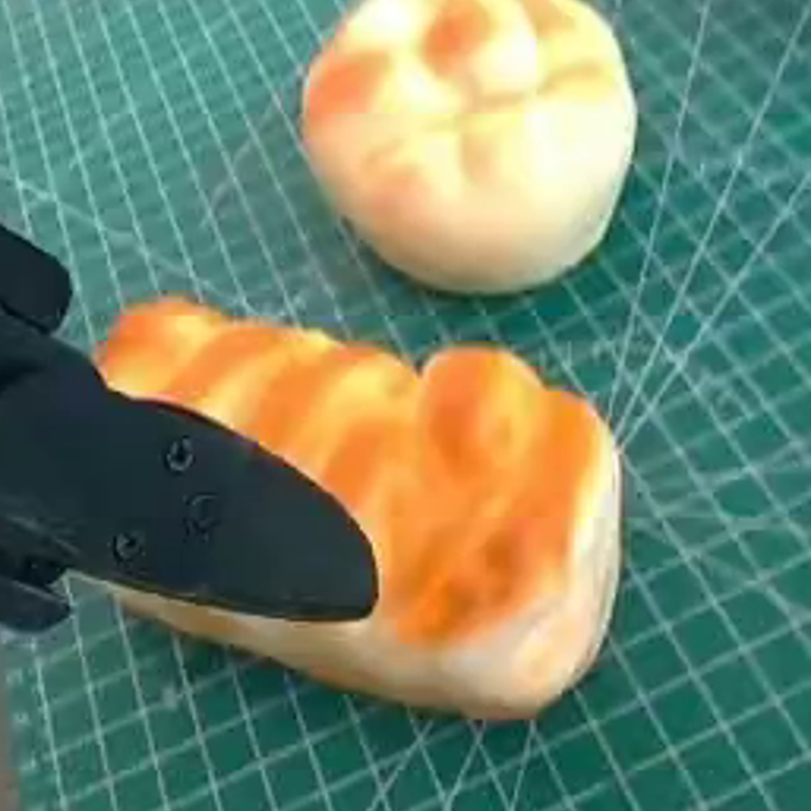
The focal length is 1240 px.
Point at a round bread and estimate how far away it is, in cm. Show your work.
Position in the image: (471, 124)
Edge pixels: (306, 74), (623, 180)
Size in pixels = √((623 - 306)² + (180 - 74)²) = 334 px
True size ≈ 7.3 cm
Depth = focal length × true size / size in pixels = 1240 × 7.3 / 334 = 27.1 cm
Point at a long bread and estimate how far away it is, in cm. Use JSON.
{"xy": [389, 500], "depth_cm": 19.8}
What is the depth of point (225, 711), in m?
0.228
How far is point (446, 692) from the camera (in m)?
0.197
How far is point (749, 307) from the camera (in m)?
0.248
